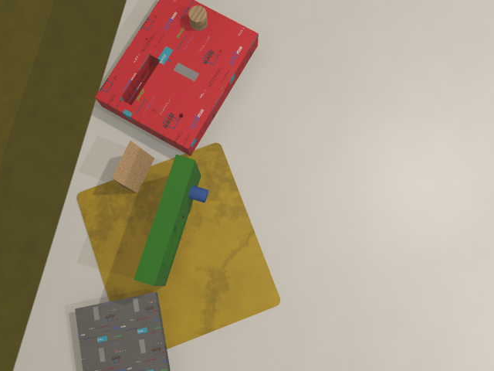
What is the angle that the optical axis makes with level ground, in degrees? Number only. 79
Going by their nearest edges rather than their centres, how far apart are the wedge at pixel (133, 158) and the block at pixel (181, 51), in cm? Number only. 3.1
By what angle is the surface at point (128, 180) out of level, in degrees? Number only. 66
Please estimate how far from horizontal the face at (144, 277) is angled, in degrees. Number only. 0
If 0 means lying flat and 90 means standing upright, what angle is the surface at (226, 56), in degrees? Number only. 0
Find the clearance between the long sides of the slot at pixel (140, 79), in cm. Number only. 2.1
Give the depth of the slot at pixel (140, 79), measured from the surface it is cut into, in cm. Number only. 3.4
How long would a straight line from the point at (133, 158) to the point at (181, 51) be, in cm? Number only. 18.8
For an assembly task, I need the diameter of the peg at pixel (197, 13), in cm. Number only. 2.8
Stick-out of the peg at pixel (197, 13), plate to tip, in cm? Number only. 2.6
